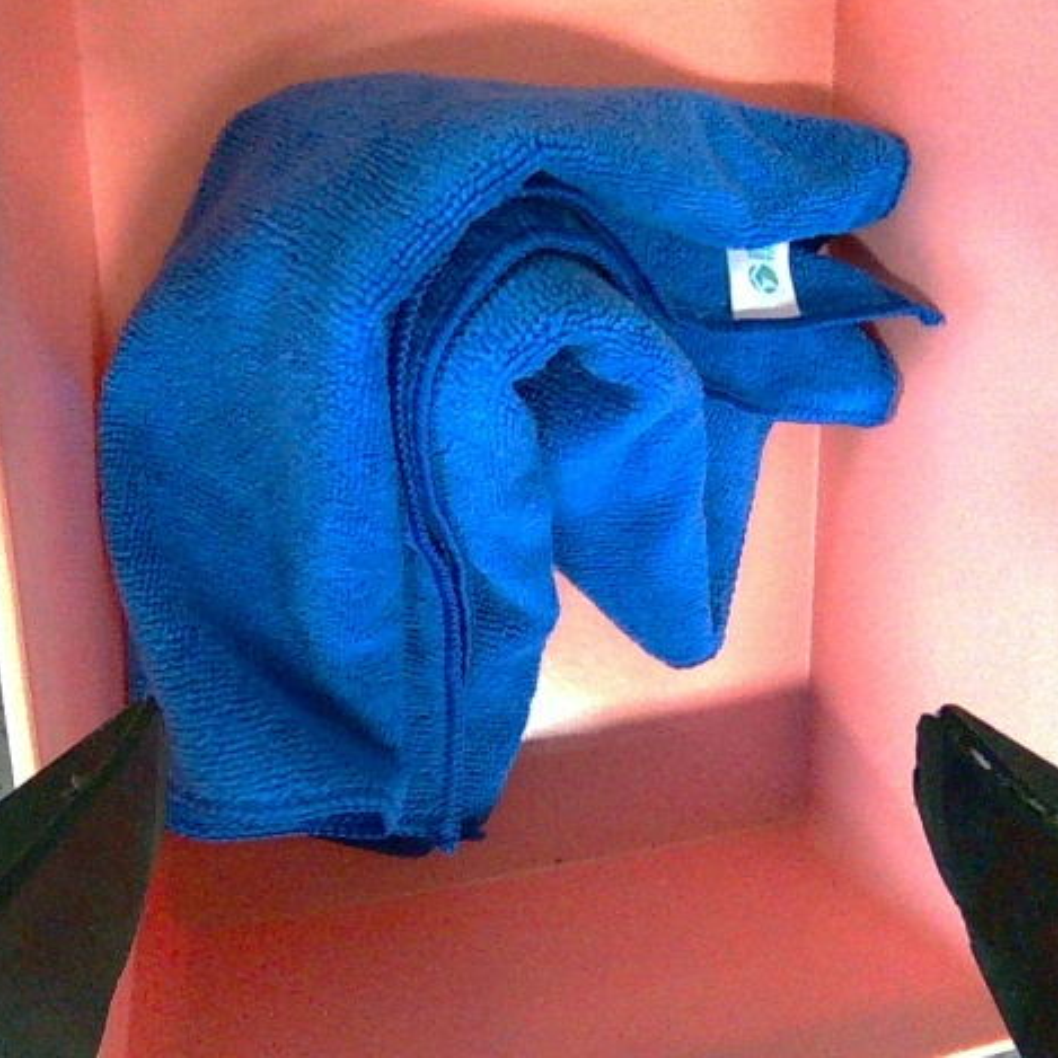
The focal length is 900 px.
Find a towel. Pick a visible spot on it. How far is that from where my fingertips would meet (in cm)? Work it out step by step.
Where the fingertips would meet: pixel (524, 729), depth ≈ 10.0 cm
Towel: pixel (456, 447), depth ≈ 20.2 cm
Forward = object depth - fingertip depth = 20.2 - 10.0 = 10.2 cm
Right of the fingertips ≈ -0.7 cm
Down from the fingertips ≈ -4.1 cm
Straight-line distance = √(forward² + right² + down²) = √(10.2² + (-0.7)² + (-4.1)²) = 11.0 cm
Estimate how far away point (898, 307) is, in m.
0.242
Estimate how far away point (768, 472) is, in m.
0.295
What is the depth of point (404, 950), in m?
0.259
